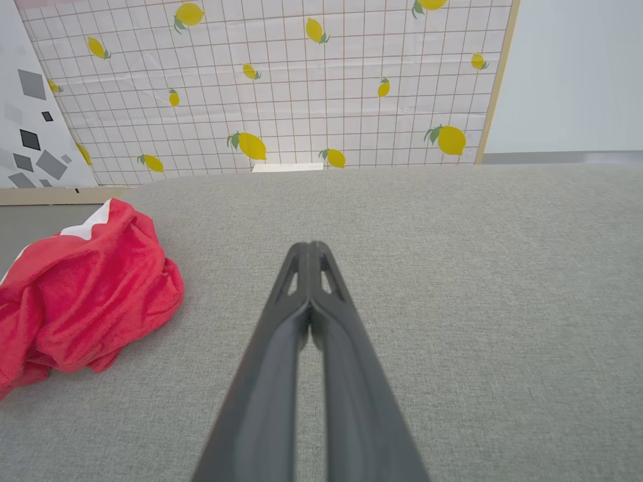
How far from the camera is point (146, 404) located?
0.224 meters

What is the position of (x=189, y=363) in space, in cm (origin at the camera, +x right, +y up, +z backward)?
(-10.1, -9.4, -24.5)

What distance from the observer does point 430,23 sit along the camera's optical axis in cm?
76.7

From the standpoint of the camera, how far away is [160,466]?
0.650 feet

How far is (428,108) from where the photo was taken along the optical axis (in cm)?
89.0

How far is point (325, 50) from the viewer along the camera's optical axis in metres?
0.803

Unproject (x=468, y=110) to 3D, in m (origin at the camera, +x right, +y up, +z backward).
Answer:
(0.393, 0.354, -0.891)

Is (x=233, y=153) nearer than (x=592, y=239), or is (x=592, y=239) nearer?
(x=592, y=239)

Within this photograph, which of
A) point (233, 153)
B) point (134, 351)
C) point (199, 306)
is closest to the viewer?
point (134, 351)

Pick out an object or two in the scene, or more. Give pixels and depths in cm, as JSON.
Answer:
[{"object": "garment", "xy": [69, 301], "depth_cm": 21.9}]

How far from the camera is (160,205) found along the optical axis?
436mm

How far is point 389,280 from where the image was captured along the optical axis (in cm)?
29.9

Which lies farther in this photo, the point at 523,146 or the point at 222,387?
the point at 523,146

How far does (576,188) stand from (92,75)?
111.6 centimetres

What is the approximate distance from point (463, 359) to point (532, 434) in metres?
0.057

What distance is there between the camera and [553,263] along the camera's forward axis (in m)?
0.311

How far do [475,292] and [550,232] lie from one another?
128mm

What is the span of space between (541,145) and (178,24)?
3.745 feet
